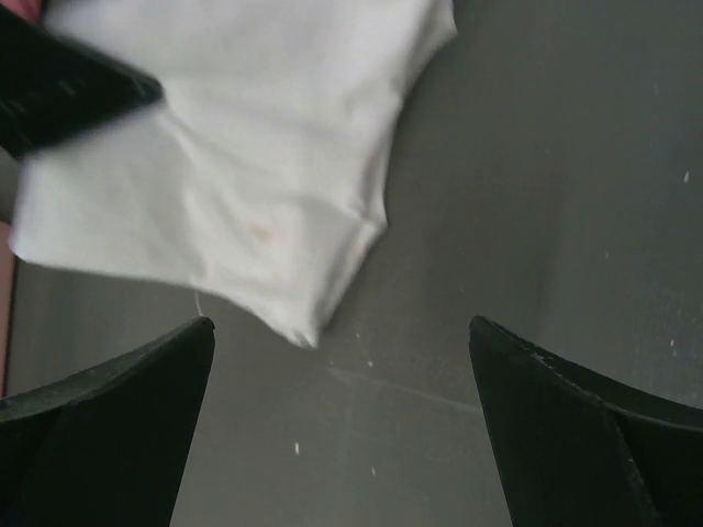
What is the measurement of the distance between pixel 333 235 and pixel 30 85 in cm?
17.7

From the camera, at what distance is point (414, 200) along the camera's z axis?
280mm

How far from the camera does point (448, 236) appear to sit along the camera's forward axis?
26.9 centimetres

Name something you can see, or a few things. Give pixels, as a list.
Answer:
- shirt (231,165)

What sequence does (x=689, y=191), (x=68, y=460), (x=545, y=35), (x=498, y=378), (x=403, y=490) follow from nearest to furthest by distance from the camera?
(x=68, y=460) < (x=498, y=378) < (x=689, y=191) < (x=545, y=35) < (x=403, y=490)

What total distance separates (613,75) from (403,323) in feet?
0.605

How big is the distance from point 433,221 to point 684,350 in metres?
0.148

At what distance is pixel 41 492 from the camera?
0.066 m

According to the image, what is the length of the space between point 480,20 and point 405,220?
0.131m

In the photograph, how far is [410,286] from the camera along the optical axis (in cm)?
28.0

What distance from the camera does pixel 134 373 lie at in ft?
0.308

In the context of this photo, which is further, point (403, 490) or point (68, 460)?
point (403, 490)

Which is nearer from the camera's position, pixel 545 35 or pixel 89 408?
pixel 89 408

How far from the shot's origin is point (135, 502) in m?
0.094

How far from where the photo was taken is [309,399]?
312mm

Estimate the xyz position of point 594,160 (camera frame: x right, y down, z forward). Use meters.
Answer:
(0.133, -0.058, 0.234)

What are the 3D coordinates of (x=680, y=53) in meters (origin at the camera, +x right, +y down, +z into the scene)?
(0.168, -0.109, 0.218)

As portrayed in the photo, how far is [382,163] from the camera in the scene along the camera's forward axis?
27.7 centimetres
